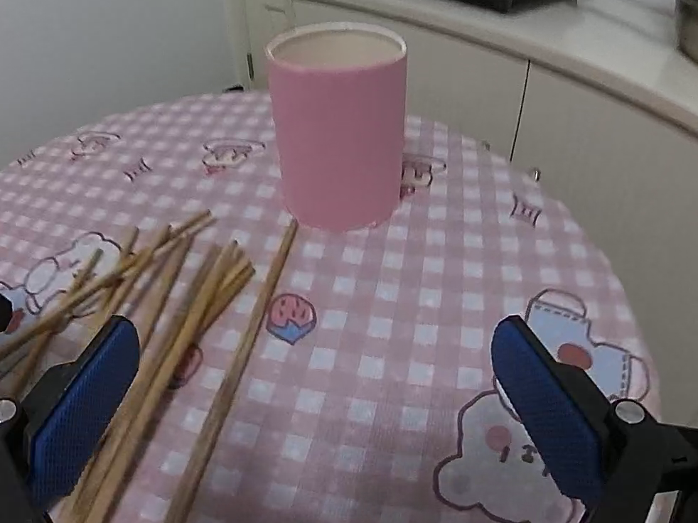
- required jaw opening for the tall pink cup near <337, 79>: 7.3 centimetres.
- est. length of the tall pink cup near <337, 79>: 13.0 centimetres.
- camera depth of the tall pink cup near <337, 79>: 21.0 centimetres.
